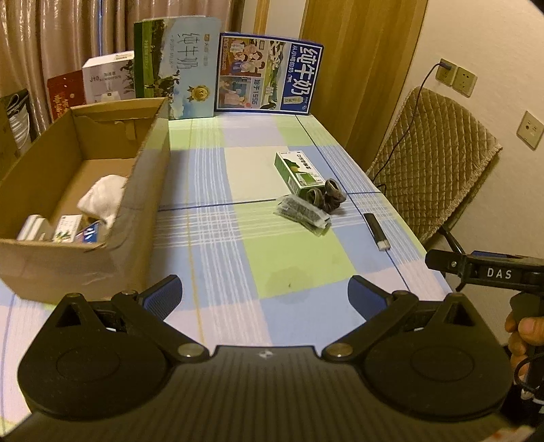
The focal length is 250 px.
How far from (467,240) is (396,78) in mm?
682

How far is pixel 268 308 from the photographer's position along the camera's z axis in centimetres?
29.3

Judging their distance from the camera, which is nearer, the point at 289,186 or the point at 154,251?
the point at 154,251

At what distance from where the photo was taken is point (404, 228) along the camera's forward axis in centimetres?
43.1

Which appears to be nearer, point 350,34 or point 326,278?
point 326,278

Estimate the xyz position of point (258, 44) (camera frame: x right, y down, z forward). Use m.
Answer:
(-0.018, -0.440, 0.546)

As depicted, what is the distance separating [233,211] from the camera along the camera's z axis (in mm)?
405

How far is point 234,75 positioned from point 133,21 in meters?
1.021

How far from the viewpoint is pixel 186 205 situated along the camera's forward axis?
399mm

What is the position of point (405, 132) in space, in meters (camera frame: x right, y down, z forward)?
(0.532, -0.316, 0.826)

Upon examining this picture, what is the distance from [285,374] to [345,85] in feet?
3.077

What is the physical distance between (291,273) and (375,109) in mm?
877

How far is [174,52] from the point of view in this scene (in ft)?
1.547

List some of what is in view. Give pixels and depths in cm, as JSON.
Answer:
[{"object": "white cloth", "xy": [101, 199], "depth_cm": 31.3}]

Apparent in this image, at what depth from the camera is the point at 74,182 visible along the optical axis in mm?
391

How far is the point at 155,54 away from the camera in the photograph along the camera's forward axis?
1.503 ft

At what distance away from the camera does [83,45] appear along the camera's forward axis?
913mm

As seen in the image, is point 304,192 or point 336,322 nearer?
point 336,322
